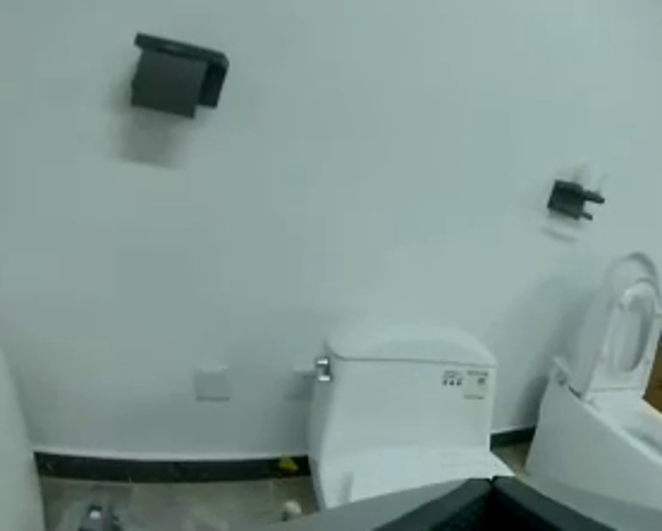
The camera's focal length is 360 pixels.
What's the camera's distance to the spot at pixel <567, 154> (cm)? No need to be exact. Number only. 98
Less than 50 cm between the lens and the spot at pixel <192, 178>? No
If I'm looking through this camera, how far away is the spot at pixel <562, 316> (cm)? No need to be exact. Number only. 116
I'm wondering how far the spot at pixel <629, 10> is from the spot at pixel <567, 154>. (in cm) No need to be exact. Number only. 63
in the picture how much farther away the spot at pixel <636, 326> is than the spot at pixel <264, 111>
(in cm) No need to be exact. Number only. 14
Quick one: depth of the spot at pixel <629, 10> (cm)? No need to be exact. Number only. 84
distance camera the spot at pixel <323, 123>
(in cm) No need to be exact. Number only. 87
The spot at pixel <323, 123> is how far from the spot at pixel <636, 326> (cm)? No need to be exact. Number only. 126
